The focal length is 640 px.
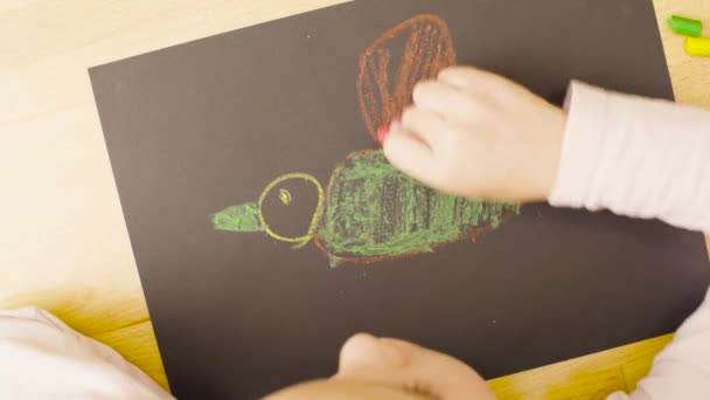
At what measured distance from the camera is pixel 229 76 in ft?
1.51

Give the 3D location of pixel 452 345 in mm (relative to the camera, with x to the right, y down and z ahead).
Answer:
(70, 104, 459)

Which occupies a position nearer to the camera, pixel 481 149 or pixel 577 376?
pixel 481 149

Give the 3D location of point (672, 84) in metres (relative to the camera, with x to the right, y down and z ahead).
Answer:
(0.23, -0.08, 0.46)

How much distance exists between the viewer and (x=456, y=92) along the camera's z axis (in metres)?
0.40

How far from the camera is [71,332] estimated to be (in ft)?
1.47

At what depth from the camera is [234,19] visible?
46cm

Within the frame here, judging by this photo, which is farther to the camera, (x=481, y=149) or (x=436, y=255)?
(x=436, y=255)

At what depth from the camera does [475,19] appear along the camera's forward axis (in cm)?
46

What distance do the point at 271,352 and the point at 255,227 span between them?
0.09m

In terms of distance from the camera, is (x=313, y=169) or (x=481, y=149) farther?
(x=313, y=169)

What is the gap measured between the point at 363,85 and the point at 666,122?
0.65 feet

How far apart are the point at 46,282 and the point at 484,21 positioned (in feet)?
1.21

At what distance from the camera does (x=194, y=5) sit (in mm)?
463

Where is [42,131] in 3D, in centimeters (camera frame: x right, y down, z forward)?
(-23, -5, 46)

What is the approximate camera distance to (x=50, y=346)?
1.39 feet

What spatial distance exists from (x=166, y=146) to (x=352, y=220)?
144mm

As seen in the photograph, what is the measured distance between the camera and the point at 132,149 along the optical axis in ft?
1.51

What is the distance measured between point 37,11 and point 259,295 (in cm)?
26

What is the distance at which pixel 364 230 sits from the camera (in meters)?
0.46

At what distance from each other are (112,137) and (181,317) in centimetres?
14
